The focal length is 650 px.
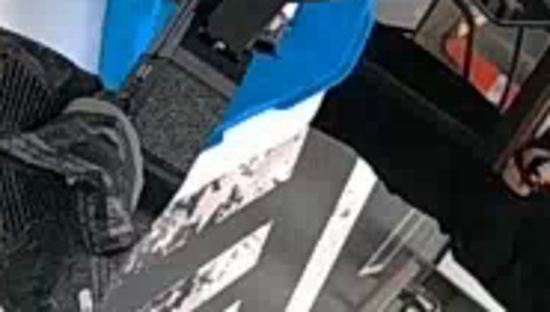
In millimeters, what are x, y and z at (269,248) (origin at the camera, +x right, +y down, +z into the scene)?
(-37, 538, 3790)

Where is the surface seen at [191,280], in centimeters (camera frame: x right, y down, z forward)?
(-41.0, 61.3, 317.8)

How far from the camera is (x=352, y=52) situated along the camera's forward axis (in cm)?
65.8

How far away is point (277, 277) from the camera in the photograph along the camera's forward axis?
429.6 cm

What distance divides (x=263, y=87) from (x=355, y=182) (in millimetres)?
3727

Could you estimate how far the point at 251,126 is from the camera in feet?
2.561

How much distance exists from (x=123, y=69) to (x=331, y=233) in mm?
4308

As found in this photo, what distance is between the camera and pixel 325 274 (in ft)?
17.561

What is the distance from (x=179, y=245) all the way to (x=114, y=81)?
2388 millimetres

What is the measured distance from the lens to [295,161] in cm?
325.1

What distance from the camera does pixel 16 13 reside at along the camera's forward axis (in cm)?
41.6

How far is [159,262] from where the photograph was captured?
9.054ft

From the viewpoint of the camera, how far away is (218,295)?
11.904 feet

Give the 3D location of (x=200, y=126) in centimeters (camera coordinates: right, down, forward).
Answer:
(-2.8, -1.1, 24.5)

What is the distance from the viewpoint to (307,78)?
65.5cm
